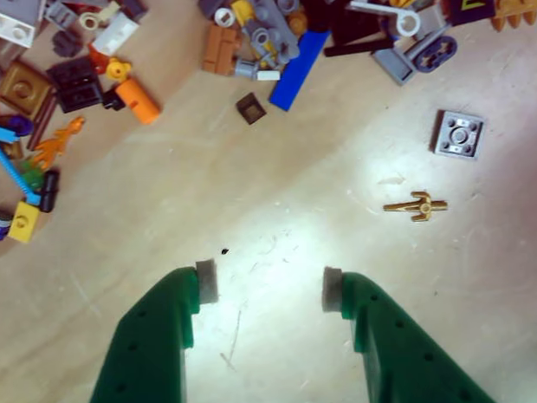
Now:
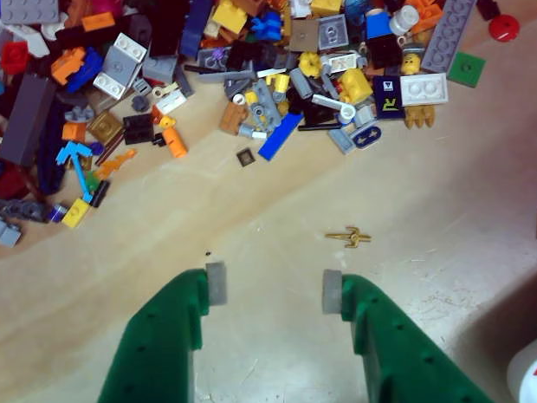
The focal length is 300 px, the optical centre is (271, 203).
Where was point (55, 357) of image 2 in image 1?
out of view
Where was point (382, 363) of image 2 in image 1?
on the gripper
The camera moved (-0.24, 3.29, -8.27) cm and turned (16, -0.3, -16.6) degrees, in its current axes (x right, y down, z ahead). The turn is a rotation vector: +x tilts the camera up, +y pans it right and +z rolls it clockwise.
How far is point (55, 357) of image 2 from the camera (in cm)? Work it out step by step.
Same point in image 1: out of view, so can't triangulate
Estimated depth ≈ 19.7 cm
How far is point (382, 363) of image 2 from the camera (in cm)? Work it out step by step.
Same point in image 1: it moves with the camera, so can't triangulate
Estimated depth ≈ 7.9 cm
